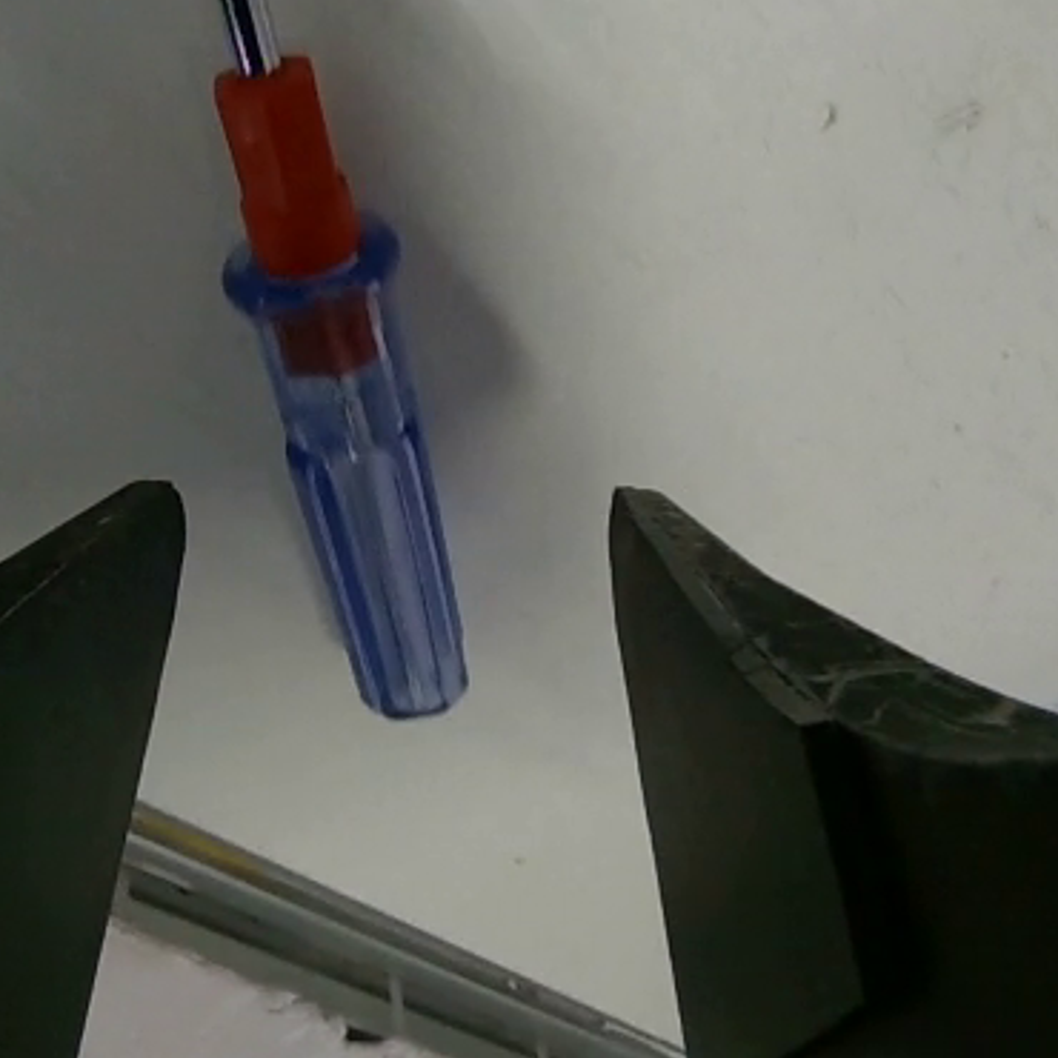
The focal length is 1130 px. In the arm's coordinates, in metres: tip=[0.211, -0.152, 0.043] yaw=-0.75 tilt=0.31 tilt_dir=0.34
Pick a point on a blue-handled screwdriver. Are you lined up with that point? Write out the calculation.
Blue-handled screwdriver: pixel (310, 275)
Where the gripper would land: (374, 418)
Error right in the picture ≈ -0.008 m
Error up in the picture ≈ 0.025 m
Picture right, in the arm's axes = (cos(yaw), sin(yaw)) = (cos(-0.75), sin(-0.75)) = (0.732, -0.682)
Picture up, in the arm's axes = (-sin(yaw), cos(yaw)) = (0.682, 0.732)
Move = error right × picture right + error up × picture up = -0.008 × (0.732, -0.682) + 0.025 × (0.682, 0.732) = (0.011, 0.024) m
New position = tip + move = (0.211, -0.152) + (0.011, 0.024) = (0.222, -0.128) m
Length of the move = √(0.011² + 0.024²) = 0.026 m
Lined up (within 0.02 m)? 0.026 ≥ 0.02, so no
